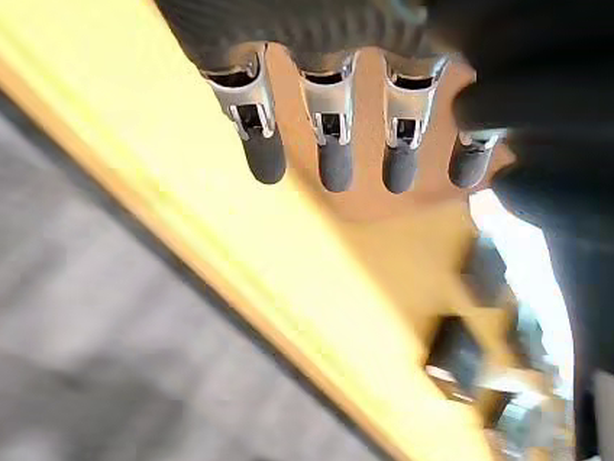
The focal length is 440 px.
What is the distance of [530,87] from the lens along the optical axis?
0.058m

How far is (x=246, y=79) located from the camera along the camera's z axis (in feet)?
0.436

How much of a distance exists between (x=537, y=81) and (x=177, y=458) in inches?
24.73

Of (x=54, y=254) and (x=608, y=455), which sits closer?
(x=608, y=455)

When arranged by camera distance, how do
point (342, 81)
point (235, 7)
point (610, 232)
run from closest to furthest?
point (610, 232)
point (235, 7)
point (342, 81)

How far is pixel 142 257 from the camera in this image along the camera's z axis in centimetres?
59.0

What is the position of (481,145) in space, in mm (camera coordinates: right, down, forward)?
(53, -26, 129)

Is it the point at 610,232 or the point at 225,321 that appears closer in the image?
the point at 610,232

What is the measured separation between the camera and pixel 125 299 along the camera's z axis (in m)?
0.568

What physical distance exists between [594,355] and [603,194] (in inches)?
1.05

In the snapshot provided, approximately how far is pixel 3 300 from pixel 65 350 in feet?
0.252

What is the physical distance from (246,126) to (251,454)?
60.4 centimetres

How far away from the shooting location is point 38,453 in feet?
1.606

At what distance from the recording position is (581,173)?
5.8cm

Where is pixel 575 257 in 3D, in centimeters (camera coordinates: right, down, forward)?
(4.0, 0.4, 6.0)

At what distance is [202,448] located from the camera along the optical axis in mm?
593

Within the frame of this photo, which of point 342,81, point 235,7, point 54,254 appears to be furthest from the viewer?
point 54,254

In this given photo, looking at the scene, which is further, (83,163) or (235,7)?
(83,163)

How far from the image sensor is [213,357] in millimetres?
629

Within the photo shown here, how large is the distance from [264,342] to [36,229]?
1.066 feet

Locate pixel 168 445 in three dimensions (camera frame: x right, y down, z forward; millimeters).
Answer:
(-168, 267, 568)

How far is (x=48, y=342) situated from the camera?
51.2 centimetres

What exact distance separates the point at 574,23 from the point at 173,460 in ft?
2.083
